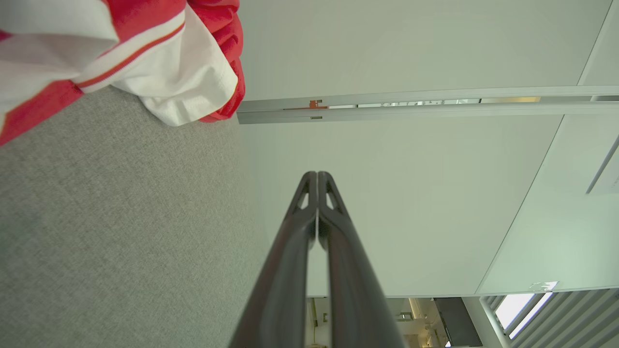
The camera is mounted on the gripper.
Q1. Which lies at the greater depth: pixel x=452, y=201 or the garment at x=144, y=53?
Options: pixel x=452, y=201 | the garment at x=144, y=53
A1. pixel x=452, y=201

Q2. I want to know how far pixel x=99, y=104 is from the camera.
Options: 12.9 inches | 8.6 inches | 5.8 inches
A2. 5.8 inches

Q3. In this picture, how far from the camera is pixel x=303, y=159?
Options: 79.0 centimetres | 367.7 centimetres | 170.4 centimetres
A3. 79.0 centimetres

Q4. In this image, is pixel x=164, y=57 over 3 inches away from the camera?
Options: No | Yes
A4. Yes

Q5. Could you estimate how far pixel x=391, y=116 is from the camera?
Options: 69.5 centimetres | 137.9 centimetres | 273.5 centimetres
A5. 69.5 centimetres

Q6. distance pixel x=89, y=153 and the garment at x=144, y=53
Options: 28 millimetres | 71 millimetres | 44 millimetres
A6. 71 millimetres

